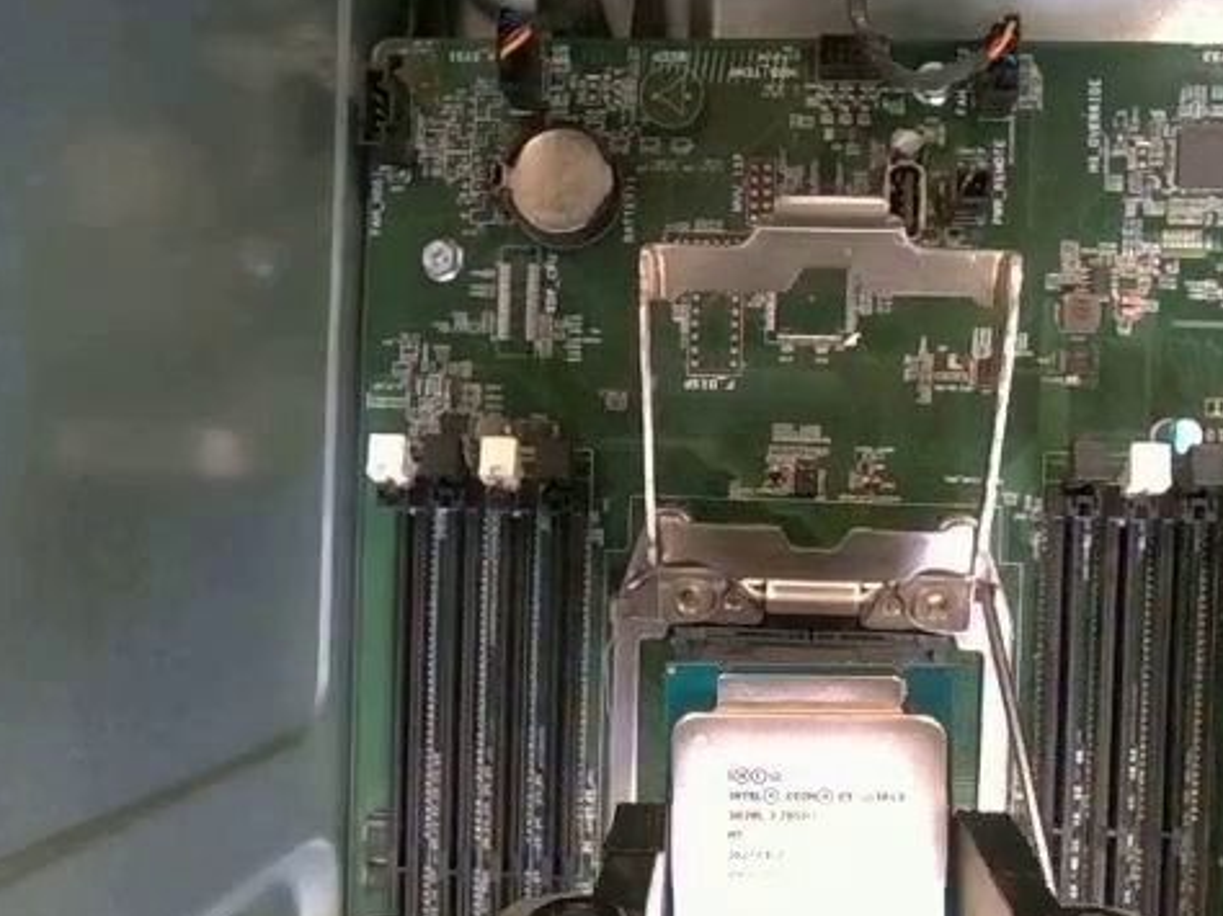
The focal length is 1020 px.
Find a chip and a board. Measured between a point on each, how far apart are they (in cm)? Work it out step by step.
Chip: pixel (1206, 148), depth ≈ 19.1 cm
Board: pixel (1154, 181), depth ≈ 19.2 cm
Offset in the image plane ≈ 1.1 cm
Depth offset = 19.2 - 19.1 = 0.1 cm
Straight-line distance = sqrt(offset in the image plane^2 + depth offset^2) = sqrt(1.1^2 + 0.1^2) = 1.1 cm
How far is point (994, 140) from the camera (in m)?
0.193
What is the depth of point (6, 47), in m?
0.106
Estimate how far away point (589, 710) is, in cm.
19.7
